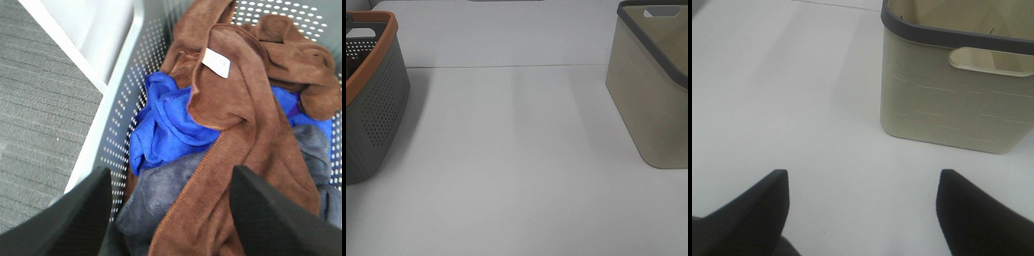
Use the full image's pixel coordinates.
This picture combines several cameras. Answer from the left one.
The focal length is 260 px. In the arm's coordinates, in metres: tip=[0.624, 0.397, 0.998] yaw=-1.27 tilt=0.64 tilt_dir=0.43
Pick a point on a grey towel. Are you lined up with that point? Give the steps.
Grey towel: pixel (155, 200)
Where the gripper would land if it went straight down: (181, 188)
Error right in the image ≈ -0.028 m
Error up in the image ≈ -0.013 m
Image right, in the arm's axes = (cos(yaw), sin(yaw)) = (cos(-1.27), sin(-1.27)) = (0.296, -0.955)
Image up, in the arm's axes = (-sin(yaw), cos(yaw)) = (0.955, 0.296)
Move = error right × image right + error up × image up = -0.028 × (0.296, -0.955) + (-0.013) × (0.955, 0.296) = (-0.021, 0.023) m
Target = tip + move = (0.624, 0.397) + (-0.021, 0.023) = (0.603, 0.420) m
Distance to move = √((-0.021)² + 0.023²) = 0.031 m
Lined up (within 0.02 m)? 0.031 ≥ 0.02, so no
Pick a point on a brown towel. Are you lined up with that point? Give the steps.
Brown towel: pixel (241, 118)
Where the gripper would land if it went straight down: (181, 188)
Error right in the image ≈ 0.064 m
Error up in the image ≈ 0.072 m
Image right, in the arm's axes = (cos(yaw), sin(yaw)) = (cos(-1.27), sin(-1.27)) = (0.296, -0.955)
Image up, in the arm's axes = (-sin(yaw), cos(yaw)) = (0.955, 0.296)
Move = error right × image right + error up × image up = 0.064 × (0.296, -0.955) + 0.072 × (0.955, 0.296) = (0.088, -0.040) m
Target = tip + move = (0.624, 0.397) + (0.088, -0.040) = (0.712, 0.357) m
Distance to move = √(0.088² + (-0.040)²) = 0.097 m
Lined up (within 0.02 m)? 0.097 ≥ 0.02, so no
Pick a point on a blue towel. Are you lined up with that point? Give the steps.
Blue towel: pixel (166, 125)
Where the gripper would land if it went straight down: (181, 188)
Error right in the image ≈ -0.018 m
Error up in the image ≈ 0.073 m
Image right, in the arm's axes = (cos(yaw), sin(yaw)) = (cos(-1.27), sin(-1.27)) = (0.296, -0.955)
Image up, in the arm's axes = (-sin(yaw), cos(yaw)) = (0.955, 0.296)
Move = error right × image right + error up × image up = -0.018 × (0.296, -0.955) + 0.073 × (0.955, 0.296) = (0.064, 0.039) m
Target = tip + move = (0.624, 0.397) + (0.064, 0.039) = (0.688, 0.436) m
Distance to move = √(0.064² + 0.039²) = 0.075 m
Lined up (within 0.02 m)? 0.075 ≥ 0.02, so no
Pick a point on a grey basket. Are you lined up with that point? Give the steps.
Grey basket: pixel (136, 80)
Where the gripper would land if it went straight down: (181, 188)
Error right in the image ≈ -0.054 m
Error up in the image ≈ 0.124 m
Image right, in the arm's axes = (cos(yaw), sin(yaw)) = (cos(-1.27), sin(-1.27)) = (0.296, -0.955)
Image up, in the arm's axes = (-sin(yaw), cos(yaw)) = (0.955, 0.296)
Move = error right × image right + error up × image up = -0.054 × (0.296, -0.955) + 0.124 × (0.955, 0.296) = (0.102, 0.088) m
Target = tip + move = (0.624, 0.397) + (0.102, 0.088) = (0.726, 0.485) m
Distance to move = √(0.102² + 0.088²) = 0.135 m
Lined up (within 0.02 m)? 0.135 ≥ 0.02, so no
